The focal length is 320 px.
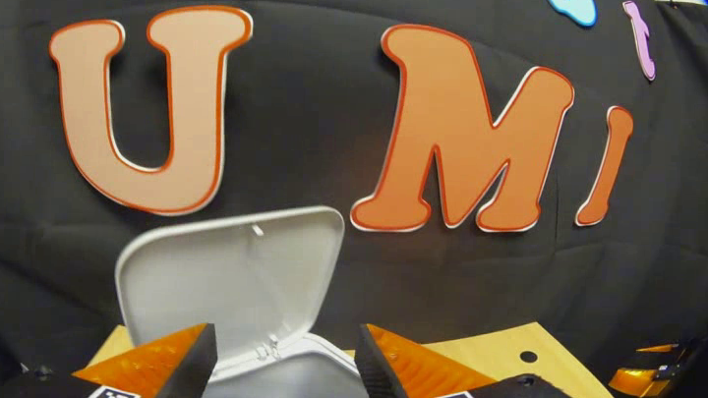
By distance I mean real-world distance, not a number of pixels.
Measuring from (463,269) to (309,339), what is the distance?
0.326 metres

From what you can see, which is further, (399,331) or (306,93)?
(399,331)

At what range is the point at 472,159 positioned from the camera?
44.4 centimetres

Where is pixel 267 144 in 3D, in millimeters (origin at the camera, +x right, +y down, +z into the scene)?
(-108, -78, 382)

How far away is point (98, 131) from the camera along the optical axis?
0.321 metres

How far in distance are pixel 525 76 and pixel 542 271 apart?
48.6cm

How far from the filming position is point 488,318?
2.176 ft

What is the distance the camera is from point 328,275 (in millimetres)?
348

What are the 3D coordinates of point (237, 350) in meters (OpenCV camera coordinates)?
(-0.119, 0.194, 0.295)

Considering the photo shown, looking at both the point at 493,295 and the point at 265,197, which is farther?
the point at 493,295

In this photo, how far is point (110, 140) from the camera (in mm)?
330

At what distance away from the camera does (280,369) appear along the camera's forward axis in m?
0.349

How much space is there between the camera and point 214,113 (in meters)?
0.344

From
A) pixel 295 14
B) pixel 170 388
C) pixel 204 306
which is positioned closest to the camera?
pixel 170 388

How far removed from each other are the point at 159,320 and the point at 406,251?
0.377 m

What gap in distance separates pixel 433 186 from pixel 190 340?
39.7 cm

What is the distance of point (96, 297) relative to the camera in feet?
1.437

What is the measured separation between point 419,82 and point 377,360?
37.6 centimetres

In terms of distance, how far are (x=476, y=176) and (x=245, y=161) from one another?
0.336 metres

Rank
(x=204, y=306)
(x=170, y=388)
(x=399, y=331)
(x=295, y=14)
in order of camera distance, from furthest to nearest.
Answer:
(x=399, y=331) > (x=295, y=14) > (x=204, y=306) > (x=170, y=388)

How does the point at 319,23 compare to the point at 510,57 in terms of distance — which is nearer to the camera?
the point at 319,23

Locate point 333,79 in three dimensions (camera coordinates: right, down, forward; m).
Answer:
(-0.020, -0.169, 0.368)

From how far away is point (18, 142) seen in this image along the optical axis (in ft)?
0.884
